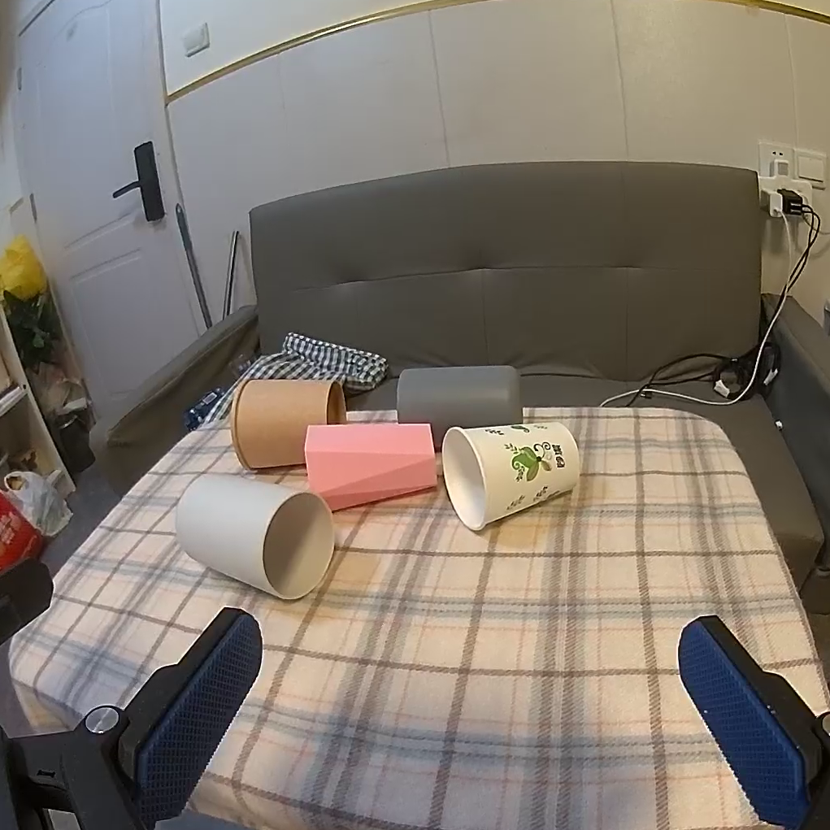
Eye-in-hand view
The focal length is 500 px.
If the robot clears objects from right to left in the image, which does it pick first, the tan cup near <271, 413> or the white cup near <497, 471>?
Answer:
the white cup
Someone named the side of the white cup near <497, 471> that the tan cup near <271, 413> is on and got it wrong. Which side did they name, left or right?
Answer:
right
